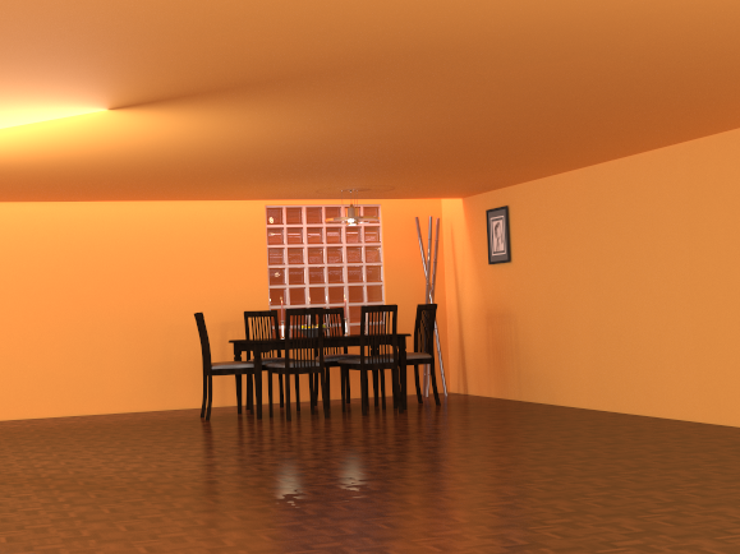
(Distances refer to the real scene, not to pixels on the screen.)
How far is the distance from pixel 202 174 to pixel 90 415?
8.89 ft

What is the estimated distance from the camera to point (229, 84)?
4.68 m

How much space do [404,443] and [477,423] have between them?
1138mm

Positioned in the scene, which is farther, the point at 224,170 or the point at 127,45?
the point at 224,170

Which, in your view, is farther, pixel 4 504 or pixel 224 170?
pixel 224 170

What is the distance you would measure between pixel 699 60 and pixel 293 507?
7.99 ft

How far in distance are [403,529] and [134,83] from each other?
207cm

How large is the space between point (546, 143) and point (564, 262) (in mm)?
1764

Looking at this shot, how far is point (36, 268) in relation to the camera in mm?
9056

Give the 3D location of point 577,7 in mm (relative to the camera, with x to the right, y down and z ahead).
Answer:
(674, -884, 3753)

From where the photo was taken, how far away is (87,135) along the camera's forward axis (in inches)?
227

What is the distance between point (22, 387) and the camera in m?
8.98

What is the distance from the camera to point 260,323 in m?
9.72

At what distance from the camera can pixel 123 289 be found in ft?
30.5

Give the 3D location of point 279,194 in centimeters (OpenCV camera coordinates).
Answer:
(-72, -66, 898)

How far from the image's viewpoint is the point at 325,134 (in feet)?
20.0

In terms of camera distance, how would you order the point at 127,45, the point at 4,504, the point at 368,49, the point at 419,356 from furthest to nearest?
the point at 419,356 → the point at 4,504 → the point at 368,49 → the point at 127,45

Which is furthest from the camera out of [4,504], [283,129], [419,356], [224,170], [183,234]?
[183,234]

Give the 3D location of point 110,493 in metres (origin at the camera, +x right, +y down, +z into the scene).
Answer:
(-1.13, 0.95, 4.89)

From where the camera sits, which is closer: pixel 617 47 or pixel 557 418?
pixel 617 47

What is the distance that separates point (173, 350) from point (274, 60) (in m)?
5.50

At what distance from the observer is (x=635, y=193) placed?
758 centimetres

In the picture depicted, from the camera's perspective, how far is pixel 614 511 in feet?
13.5
